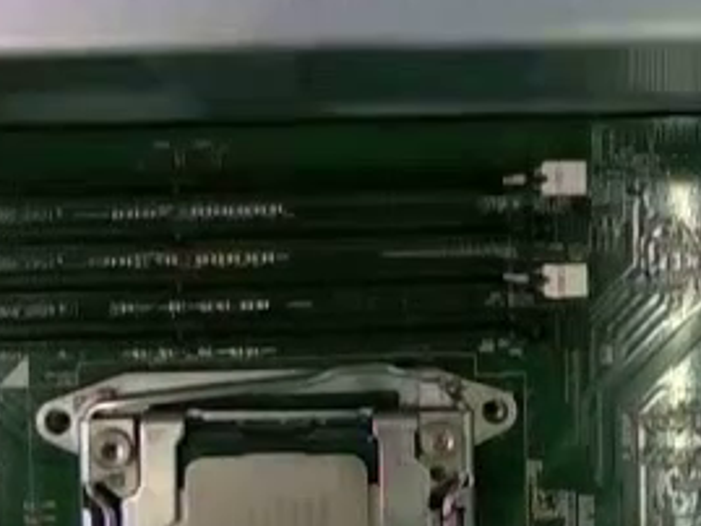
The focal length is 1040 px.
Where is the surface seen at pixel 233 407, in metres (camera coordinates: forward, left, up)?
(0.220, 0.025, -0.030)

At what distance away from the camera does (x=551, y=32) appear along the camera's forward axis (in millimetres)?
74

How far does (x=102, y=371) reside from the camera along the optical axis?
22.2 cm

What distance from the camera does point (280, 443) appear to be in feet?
0.718

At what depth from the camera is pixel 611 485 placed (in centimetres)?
22.8

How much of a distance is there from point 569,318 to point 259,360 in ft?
0.221

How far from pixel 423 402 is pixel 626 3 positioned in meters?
0.156

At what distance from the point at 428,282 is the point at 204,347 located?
0.050 metres

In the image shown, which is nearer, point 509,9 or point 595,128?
point 509,9

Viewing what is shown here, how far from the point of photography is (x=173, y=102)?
20.1 centimetres

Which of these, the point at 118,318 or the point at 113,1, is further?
the point at 118,318

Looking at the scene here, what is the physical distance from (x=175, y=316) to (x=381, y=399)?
0.155 ft

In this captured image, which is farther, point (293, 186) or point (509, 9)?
point (293, 186)

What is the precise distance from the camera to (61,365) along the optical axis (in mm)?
222

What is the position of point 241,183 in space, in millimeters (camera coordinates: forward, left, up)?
(220, 23, 17)

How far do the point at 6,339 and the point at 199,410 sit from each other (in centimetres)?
4.4

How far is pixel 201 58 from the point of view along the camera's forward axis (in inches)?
3.02

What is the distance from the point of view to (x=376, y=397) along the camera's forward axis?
0.222 meters

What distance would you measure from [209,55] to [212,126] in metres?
0.143

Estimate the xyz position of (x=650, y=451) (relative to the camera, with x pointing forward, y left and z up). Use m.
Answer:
(0.228, -0.065, -0.041)

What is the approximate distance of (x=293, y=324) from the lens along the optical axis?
0.222 m
